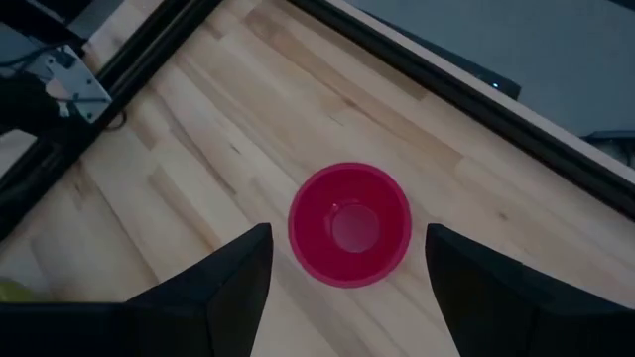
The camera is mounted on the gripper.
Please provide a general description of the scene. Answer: A red, round bowl sits on a light wooden surface, seen from above between two dark gripper fingers. Black rails run along the surface toward the upper left and upper right. Some cables and a metal plate are visible in the upper left corner.
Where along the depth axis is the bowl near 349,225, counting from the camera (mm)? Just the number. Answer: 346
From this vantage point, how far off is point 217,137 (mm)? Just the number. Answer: 431
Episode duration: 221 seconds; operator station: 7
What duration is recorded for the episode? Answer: The recorded episode duration is 221 seconds.
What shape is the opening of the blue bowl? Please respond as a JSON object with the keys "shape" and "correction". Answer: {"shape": "round", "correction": "The bowl is red, not blue."}
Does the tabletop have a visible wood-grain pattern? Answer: Yes, it does.
